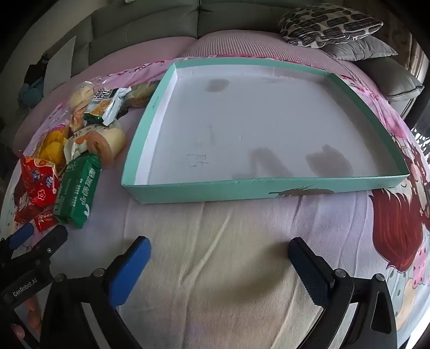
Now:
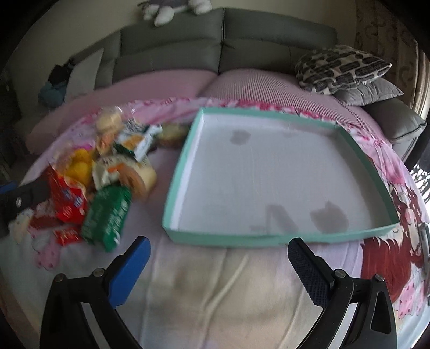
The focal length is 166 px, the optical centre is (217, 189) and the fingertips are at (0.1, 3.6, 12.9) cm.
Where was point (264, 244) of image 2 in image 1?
[251, 195]
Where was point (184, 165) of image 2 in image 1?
[152, 118]
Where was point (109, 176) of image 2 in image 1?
[78, 147]
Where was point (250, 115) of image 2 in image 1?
[229, 63]
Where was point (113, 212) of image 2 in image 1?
[79, 183]
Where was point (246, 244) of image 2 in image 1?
[228, 193]
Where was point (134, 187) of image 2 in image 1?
[101, 151]
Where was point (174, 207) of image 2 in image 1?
[139, 162]
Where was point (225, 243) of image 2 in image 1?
[201, 194]
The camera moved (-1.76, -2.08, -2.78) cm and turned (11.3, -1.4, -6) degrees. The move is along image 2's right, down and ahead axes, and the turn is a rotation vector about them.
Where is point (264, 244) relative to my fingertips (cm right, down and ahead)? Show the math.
In image 1: (251, 195)
Lens distortion: too large to triangulate
Estimated depth ≈ 13.8 cm
Right of the camera ≈ 4.1 cm
Down from the camera ≈ 4.9 cm
From the fingertips = (right, down, depth) - fingertips = (4.1, 4.9, 13.8) - (0.1, 3.6, 12.9) = (4.0, 1.3, 0.9) cm
Between the fingers? maybe
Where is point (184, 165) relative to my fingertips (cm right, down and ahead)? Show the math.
In image 1: (152, 118)
Lens distortion: too large to triangulate
Estimated depth ≈ 19.1 cm
Right of the camera ≈ -4.0 cm
Down from the camera ≈ -2.8 cm
From the fingertips = (right, down, depth) - fingertips = (-4.0, -2.8, 19.1) - (0.1, 3.6, 12.9) = (-4.1, -6.4, 6.2) cm
Between the fingers? no
